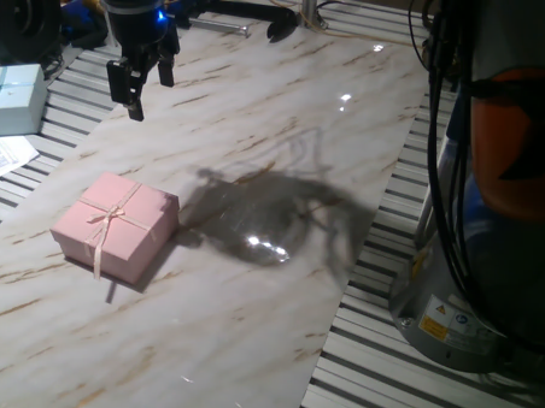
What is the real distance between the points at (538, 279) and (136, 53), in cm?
57.6
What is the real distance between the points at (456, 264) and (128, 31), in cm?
50.7
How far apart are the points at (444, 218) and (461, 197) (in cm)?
3.3
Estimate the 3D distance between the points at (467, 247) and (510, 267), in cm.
5.2
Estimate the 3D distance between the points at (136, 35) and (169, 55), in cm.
9.8
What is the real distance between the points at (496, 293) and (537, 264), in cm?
5.6
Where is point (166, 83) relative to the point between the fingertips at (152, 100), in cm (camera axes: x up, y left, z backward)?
3.1, -2.0, -2.3
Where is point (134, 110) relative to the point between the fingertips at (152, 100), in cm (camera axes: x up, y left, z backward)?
-2.4, 1.9, 5.1
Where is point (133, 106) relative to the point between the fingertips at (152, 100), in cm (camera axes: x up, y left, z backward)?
-2.0, 2.0, 5.7
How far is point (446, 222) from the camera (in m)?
0.70
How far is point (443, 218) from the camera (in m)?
0.71
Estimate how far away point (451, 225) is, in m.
0.69
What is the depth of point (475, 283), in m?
0.67
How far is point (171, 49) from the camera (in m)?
0.83
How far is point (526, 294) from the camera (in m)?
0.66
